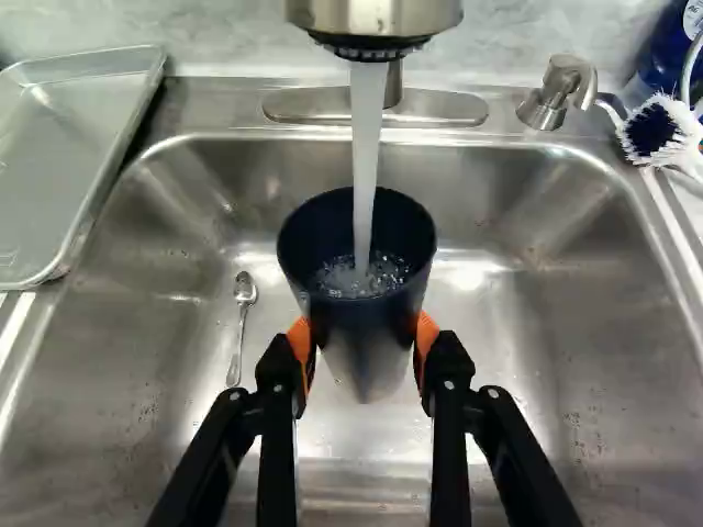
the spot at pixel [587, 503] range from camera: 283 millimeters
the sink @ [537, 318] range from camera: 386 millimeters
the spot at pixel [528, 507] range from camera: 82 millimeters
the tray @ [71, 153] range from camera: 278 millimeters
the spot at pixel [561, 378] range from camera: 341 millimeters
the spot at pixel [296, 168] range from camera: 329 millimeters
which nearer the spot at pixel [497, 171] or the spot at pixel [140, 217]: The spot at pixel [140, 217]
